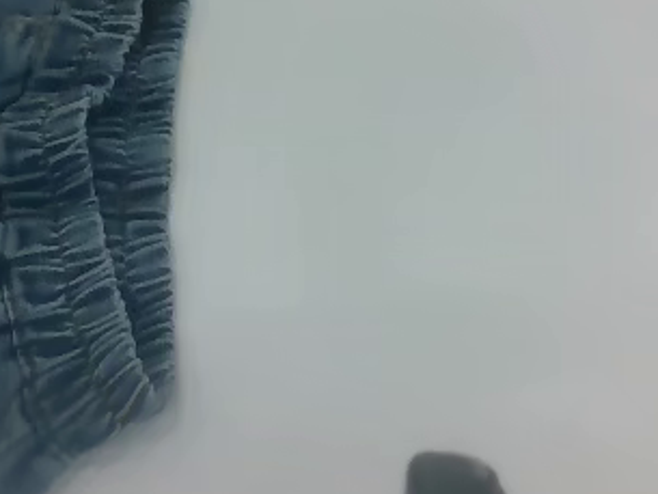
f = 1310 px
Is the spot at (26, 417) more distant from the camera than 100 cm? Yes or no? no
Based on this photo, what's the distance between the spot at (402, 93) and the spot at (592, 145)? A rough figure will do. approx. 8 cm
How far from the camera would you say the spot at (214, 208) is? A rough figure will do. approx. 50 cm
Depth check: which is nearer the camera, the spot at (279, 22) or the spot at (212, 324)? the spot at (212, 324)
What's the distance from my viewpoint to the spot at (592, 145)? A rough figure will do. approx. 50 cm
what depth is the spot at (402, 93) at
A rough figure will do. approx. 52 cm
Report the depth value at the spot at (210, 180). A rough figure will do. approx. 50 cm
How far are the spot at (210, 180) and the spot at (26, 417) from each other? A rough figure will do. approx. 12 cm
